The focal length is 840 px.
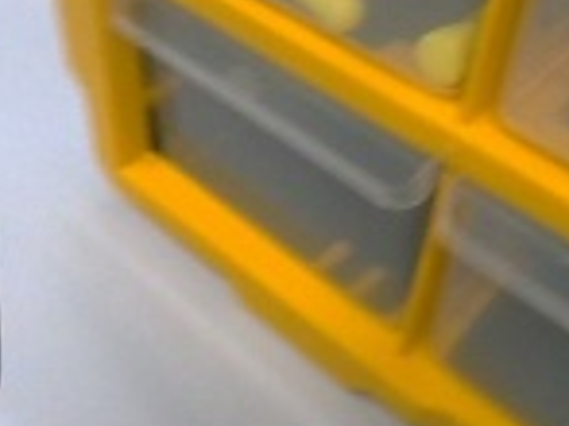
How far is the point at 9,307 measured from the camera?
0.29m

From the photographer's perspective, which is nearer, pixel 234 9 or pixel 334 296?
pixel 234 9

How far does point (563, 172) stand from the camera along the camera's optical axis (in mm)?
179

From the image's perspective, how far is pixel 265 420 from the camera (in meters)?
0.27

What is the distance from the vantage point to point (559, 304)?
18.5 centimetres

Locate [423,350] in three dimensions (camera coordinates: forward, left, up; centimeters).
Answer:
(25.5, -4.2, -4.1)

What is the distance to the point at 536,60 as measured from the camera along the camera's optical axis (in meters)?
0.17

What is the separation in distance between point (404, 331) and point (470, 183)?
7.1cm

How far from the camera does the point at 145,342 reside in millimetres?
287

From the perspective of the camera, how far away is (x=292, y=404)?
27.4 cm

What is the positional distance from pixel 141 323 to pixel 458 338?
0.367 feet

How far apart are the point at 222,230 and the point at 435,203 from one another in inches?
3.97

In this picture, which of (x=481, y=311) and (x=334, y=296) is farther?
(x=334, y=296)

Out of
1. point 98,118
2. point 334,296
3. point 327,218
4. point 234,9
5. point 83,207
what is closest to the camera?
point 234,9

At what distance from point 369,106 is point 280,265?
0.09 m

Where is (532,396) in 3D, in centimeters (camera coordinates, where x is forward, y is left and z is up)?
(23.1, -6.7, -5.0)

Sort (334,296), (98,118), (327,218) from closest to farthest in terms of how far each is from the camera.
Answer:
(327,218)
(334,296)
(98,118)

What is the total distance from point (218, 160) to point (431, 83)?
0.339 feet

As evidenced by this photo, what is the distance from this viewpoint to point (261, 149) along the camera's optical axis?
252 millimetres

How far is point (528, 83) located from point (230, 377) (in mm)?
149

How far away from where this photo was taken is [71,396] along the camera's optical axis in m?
0.27

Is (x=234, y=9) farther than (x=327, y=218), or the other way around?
(x=327, y=218)

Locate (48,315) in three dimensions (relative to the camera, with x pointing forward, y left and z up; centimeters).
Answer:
(29.3, 8.3, -3.6)
